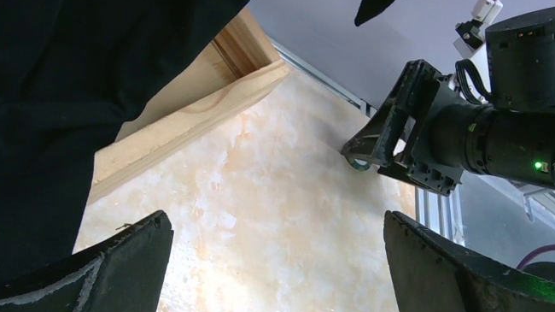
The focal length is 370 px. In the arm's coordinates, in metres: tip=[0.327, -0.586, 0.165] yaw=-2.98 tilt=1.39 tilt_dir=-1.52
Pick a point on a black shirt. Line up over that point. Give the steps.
Black shirt: at (12, 96)
Spot straight below the gripper: (170, 283)
Offset right in the image ≈ -0.115 m
Offset up in the image ≈ 0.071 m
Image right, in the arm's axes = (cos(yaw), sin(yaw)) = (cos(-2.98), sin(-2.98)) = (-0.987, -0.161)
Image up, in the arm's axes = (-sin(yaw), cos(yaw)) = (0.161, -0.987)
Move = offset right × image right + offset up × image up = -0.115 × (-0.987, -0.161) + 0.071 × (0.161, -0.987) = (0.125, -0.052) m
Target = tip + move = (0.327, -0.586) + (0.125, -0.052) = (0.452, -0.638) m
Distance to move = √(0.125² + (-0.052)²) = 0.135 m
Already lined up (within 0.02 m)? 0.135 ≥ 0.02, so no
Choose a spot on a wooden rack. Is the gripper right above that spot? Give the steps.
Wooden rack: at (190, 114)
Spot straight below the gripper: (170, 283)
Offset right in the image ≈ -0.018 m, after correcting for the viewing angle (in raw pixels, the point is right of the landing spot)
Offset up in the image ≈ 0.102 m
Image right, in the arm's axes = (cos(yaw), sin(yaw)) = (cos(-2.98), sin(-2.98)) = (-0.987, -0.161)
Image up, in the arm's axes = (-sin(yaw), cos(yaw)) = (0.161, -0.987)
Move = offset right × image right + offset up × image up = -0.018 × (-0.987, -0.161) + 0.102 × (0.161, -0.987) = (0.034, -0.098) m
Target = tip + move = (0.327, -0.586) + (0.034, -0.098) = (0.361, -0.684) m
Distance to move = √(0.034² + (-0.098)²) = 0.104 m
Lined up (within 0.02 m)? 0.104 ≥ 0.02, so no
